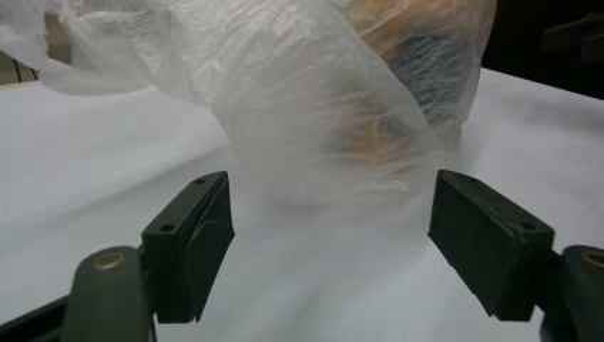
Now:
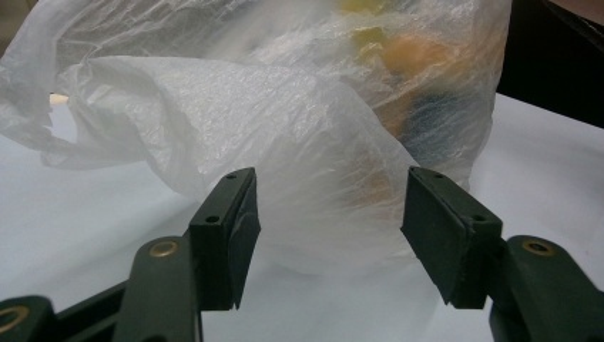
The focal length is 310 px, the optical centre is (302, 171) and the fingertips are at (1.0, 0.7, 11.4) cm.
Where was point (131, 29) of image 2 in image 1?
out of view
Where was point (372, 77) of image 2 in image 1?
[354, 4]
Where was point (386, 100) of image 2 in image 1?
[370, 28]
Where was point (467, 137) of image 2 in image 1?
[453, 68]
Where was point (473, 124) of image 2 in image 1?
[458, 56]
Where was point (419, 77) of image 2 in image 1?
[401, 5]
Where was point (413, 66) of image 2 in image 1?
out of view
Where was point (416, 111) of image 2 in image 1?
[400, 40]
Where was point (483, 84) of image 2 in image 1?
[466, 14]
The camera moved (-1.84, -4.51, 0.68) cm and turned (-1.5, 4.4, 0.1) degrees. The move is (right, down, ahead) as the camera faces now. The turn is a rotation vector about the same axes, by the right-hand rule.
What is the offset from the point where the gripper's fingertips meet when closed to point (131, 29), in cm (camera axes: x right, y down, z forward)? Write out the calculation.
Same point in image 1: out of view, so can't triangulate
Depth by eye ≈ 15.3 cm
Right of the camera = (x - centre x) × depth / focal length = (131 - 302) × 15.3 / 310 = -8.4 cm
Down from the camera = (y - centre y) × depth / focal length = (29 - 171) × 15.3 / 310 = -7.0 cm
Offset = (right, down, depth) - fingertips = (-8.4, -7.0, 15.3) - (1.0, 0.7, 11.4) = (-9.4, -7.7, 3.9) cm
Would closing now pinch that exact spot? no
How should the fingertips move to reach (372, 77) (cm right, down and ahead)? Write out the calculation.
Same point in image 1: (354, 4)
Lens distortion: small
Without the rotation = (354, 4) rotated by (1.5, -4.4, -0.1) degrees = (330, -5)
Shift in y = -5 - 77 = -82 px
Pixels from centre = -5 - 171 = -176 px
Depth = (focal length × move down - pixels from centre × move ahead) / shift = (310 × (-4.51) - (-176) × 0.68) / (-82) = (-1398.1 - (-119.68)) / (-82) = -1278.42 / (-82) = 15.6 cm
Right of the camera = (x - centre x) × depth / focal length = (372 - 302) × 15.6 / 310 = 3.5 cm
Down from the camera = (y - centre y) × depth / focal length = (77 - 171) × 15.6 / 310 = -4.7 cm
Offset = (right, down, depth) - fingertips = (3.5, -4.7, 15.6) - (1.0, 0.7, 11.4) = (2.5, -5.4, 4.2) cm
Would closing now pinch that exact spot? no
